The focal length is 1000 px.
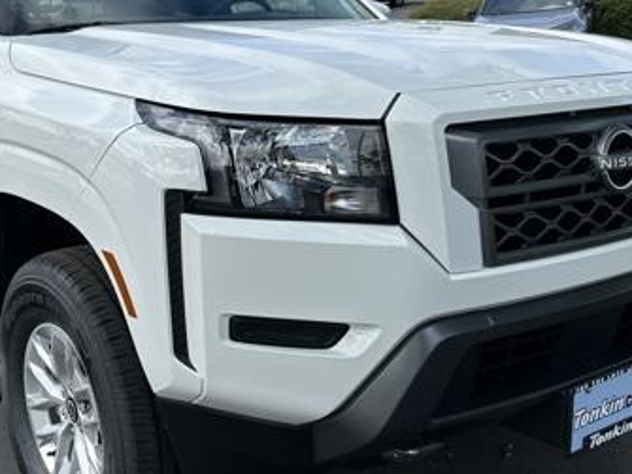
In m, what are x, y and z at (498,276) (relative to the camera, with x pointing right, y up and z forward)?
(0.41, -0.09, 2.28)

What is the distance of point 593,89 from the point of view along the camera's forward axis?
2522 millimetres

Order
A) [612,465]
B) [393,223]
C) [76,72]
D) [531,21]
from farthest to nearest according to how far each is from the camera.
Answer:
[531,21] > [612,465] > [76,72] > [393,223]

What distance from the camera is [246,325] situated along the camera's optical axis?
7.32 feet

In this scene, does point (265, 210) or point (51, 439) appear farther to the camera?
point (51, 439)

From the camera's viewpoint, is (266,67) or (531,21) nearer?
(266,67)

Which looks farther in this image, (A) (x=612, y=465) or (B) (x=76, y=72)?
(A) (x=612, y=465)

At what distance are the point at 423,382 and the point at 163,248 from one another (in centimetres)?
64

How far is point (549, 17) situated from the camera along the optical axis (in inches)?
532

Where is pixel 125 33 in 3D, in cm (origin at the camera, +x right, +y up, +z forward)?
(-58, 62, 302)

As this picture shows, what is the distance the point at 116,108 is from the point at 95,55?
1.05 ft

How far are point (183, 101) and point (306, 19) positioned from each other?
1.60 metres

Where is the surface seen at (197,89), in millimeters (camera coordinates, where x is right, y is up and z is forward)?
(-273, 338, 2285)

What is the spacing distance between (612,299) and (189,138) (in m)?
1.09

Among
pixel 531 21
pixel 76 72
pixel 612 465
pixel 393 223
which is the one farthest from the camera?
pixel 531 21

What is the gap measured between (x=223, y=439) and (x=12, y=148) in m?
1.09

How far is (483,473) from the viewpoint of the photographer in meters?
3.45

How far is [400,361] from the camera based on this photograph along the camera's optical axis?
219cm

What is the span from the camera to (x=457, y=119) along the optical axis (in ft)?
7.39

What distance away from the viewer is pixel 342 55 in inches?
99.1

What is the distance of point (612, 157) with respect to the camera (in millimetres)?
2510

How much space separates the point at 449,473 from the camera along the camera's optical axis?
11.3 feet

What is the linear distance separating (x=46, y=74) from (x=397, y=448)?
4.58 ft
